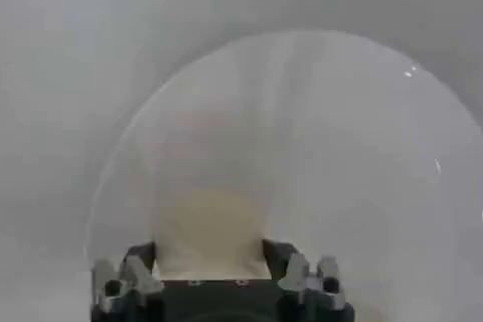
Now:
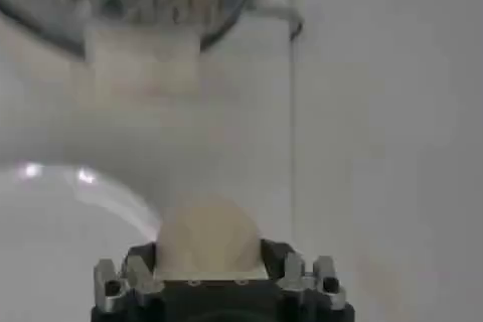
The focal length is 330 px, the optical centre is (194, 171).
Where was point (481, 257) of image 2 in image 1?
out of view
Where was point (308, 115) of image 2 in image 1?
out of view
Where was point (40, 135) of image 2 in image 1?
out of view
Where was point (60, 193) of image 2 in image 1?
[332, 83]
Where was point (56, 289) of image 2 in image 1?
[320, 231]
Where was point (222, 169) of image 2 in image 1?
out of view
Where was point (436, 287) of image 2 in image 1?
out of view
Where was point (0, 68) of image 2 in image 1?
out of view
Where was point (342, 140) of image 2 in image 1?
out of view
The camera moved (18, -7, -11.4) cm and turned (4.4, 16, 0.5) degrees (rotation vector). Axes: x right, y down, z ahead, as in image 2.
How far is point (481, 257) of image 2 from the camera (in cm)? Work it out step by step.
In image 1: out of view, so can't triangulate
Estimated depth ~ 28.1 cm
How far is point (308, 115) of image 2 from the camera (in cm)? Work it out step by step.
In image 1: out of view, so can't triangulate
Estimated depth ~ 50.7 cm
